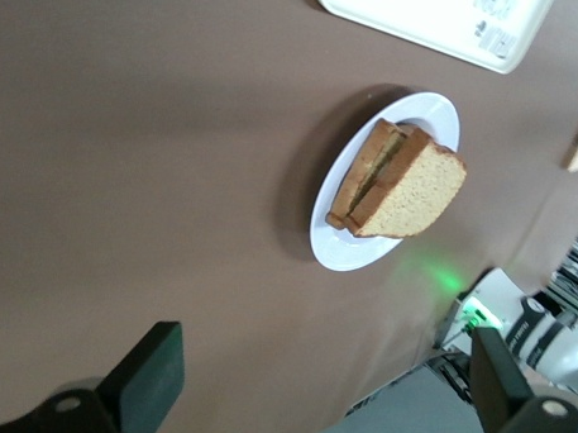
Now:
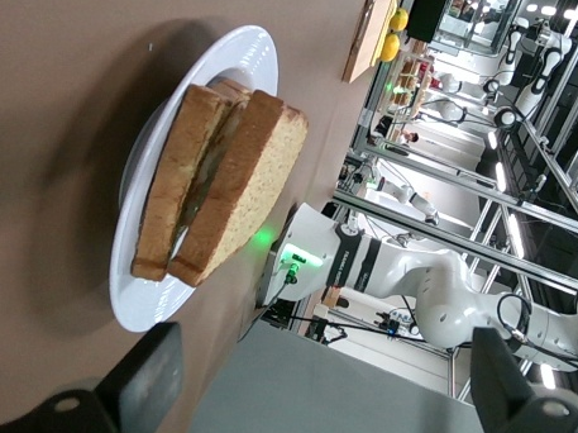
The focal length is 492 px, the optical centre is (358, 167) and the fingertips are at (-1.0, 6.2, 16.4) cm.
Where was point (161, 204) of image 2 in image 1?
[350, 182]
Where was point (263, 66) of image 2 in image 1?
[445, 122]
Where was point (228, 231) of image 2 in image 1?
[382, 210]
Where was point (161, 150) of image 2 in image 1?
[357, 151]
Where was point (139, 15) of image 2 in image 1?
[365, 78]
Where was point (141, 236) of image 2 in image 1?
[335, 199]
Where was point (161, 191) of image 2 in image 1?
[352, 175]
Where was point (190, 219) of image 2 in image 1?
[363, 196]
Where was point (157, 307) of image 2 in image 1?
[335, 251]
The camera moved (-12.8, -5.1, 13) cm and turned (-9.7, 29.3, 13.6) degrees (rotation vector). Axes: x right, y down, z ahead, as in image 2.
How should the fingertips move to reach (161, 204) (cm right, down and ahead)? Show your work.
Match in image 1: (350, 182)
Lens distortion: small
Corrected for the turn = (350, 182) rotated by (9.7, -29.3, -13.6) degrees = (66, 128)
Parallax in x = 66 - 161 = -95 px
Pixels from centre = 66 - 358 = -292 px
Depth = (focal length · move right - pixels from centre · move ahead) / parallax = (492 · (-12.8) - (-292) · 13) / (-95) = (-6297.6 - (-3796)) / (-95) = -2501.6 / (-95) = 26.3 cm
Right of the camera = (x - centre x) · depth / focal length = (161 - 358) · 26.3 / 492 = -10.5 cm
Down from the camera = (y - centre y) · depth / focal length = (204 - 167) · 26.3 / 492 = 2.0 cm
Offset = (right, down, depth) - fingertips = (-10.5, 2.0, 26.3) - (-1.0, 6.2, 16.4) = (-9.5, -4.2, 9.9) cm
Between the fingers? no
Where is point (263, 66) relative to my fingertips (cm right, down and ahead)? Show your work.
Match in image 1: (445, 122)
Lens distortion: small
Corrected for the turn = (445, 122) rotated by (9.7, -29.3, -13.6) degrees = (161, 41)
Parallax in x = 161 - 263 = -102 px
Pixels from centre = 161 - 358 = -197 px
Depth = (focal length · move right - pixels from centre · move ahead) / parallax = (492 · (-12.8) - (-197) · 13) / (-102) = (-6297.6 - (-2561)) / (-102) = -3736.6 / (-102) = 36.6 cm
Right of the camera = (x - centre x) · depth / focal length = (263 - 358) · 36.6 / 492 = -7.1 cm
Down from the camera = (y - centre y) · depth / focal length = (66 - 167) · 36.6 / 492 = -7.5 cm
Offset = (right, down, depth) - fingertips = (-7.1, -7.5, 36.6) - (-1.0, 6.2, 16.4) = (-6.1, -13.7, 20.2) cm
Between the fingers? no
